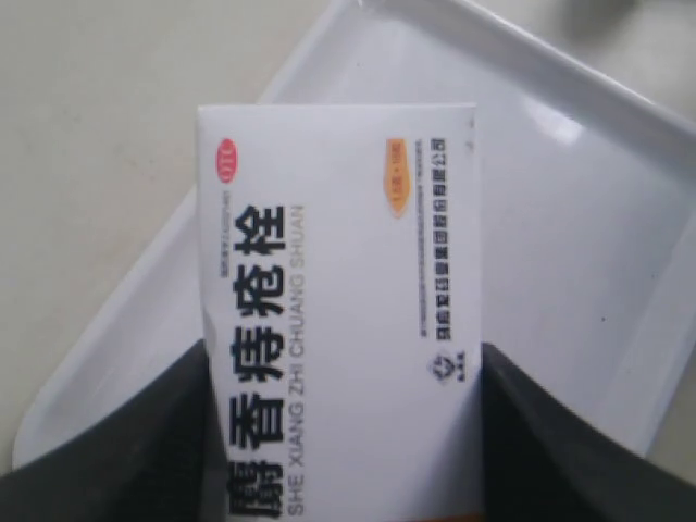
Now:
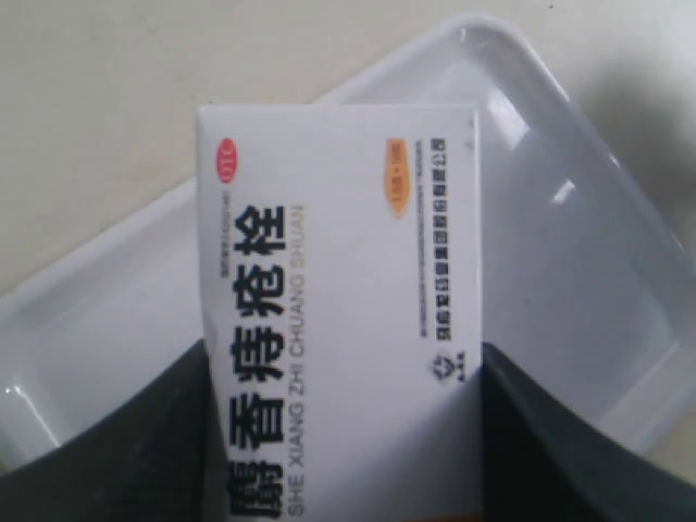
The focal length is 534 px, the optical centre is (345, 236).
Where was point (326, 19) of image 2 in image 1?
[231, 43]
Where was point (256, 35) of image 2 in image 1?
[173, 87]
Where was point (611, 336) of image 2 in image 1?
[627, 228]
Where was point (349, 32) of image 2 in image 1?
[257, 46]
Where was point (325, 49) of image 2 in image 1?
[241, 72]
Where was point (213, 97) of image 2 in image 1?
[155, 159]
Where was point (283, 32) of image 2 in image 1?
[196, 73]
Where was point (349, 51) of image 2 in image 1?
[263, 64]
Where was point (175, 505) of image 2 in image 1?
on the gripper
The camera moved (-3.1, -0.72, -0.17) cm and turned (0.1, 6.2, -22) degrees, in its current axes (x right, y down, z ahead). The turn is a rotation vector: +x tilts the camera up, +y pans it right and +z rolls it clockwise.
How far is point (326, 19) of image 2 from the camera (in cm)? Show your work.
Same point in image 1: (231, 43)
Lens distortion: small
With the camera's turn undone = (231, 43) rotated by (-0.1, -6.2, 22) degrees = (254, 0)
Parallax in x = 254 - 326 = -72 px
Pixels from centre = 254 - 345 = -91 px
Depth = (focal length · move right - pixels from centre · move ahead) / parallax = (534 · (-3.1) - (-91) · (-0.17)) / (-72) = (-1655.4 - 15.47) / (-72) = -1670.87 / (-72) = 23.2 cm
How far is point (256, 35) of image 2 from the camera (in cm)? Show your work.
Same point in image 1: (173, 87)
Lens distortion: small
With the camera's turn undone = (173, 87) rotated by (-0.1, -6.2, 22) degrees = (180, 16)
Parallax in x = 180 - 256 = -76 px
Pixels from centre = 180 - 345 = -165 px
Depth = (focal length · move right - pixels from centre · move ahead) / parallax = (534 · (-3.1) - (-165) · (-0.17)) / (-76) = (-1655.4 - 28.05) / (-76) = -1683.45 / (-76) = 22.2 cm
